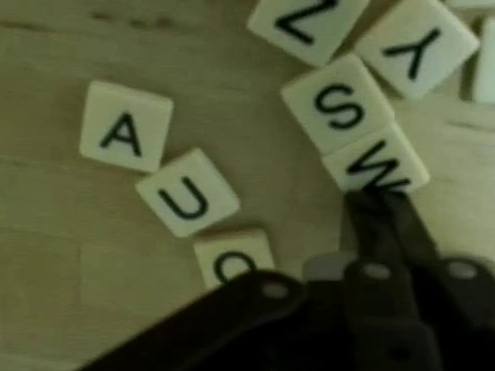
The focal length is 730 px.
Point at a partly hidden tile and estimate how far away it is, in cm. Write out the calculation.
Pixel: (418, 44)
Opposite edges: (383, 78), (450, 11)
Span in pixels = √((450 − 383)² + (78 − 11)²) = 95 px
Actual span ≈ 1.9 cm
Depth = focal length × actual span ÷ span in pixels = 730 × 1.9 ÷ 95 = 14.6 cm
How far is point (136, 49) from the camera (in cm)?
15.8
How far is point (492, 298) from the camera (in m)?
0.118
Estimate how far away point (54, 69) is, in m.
0.162
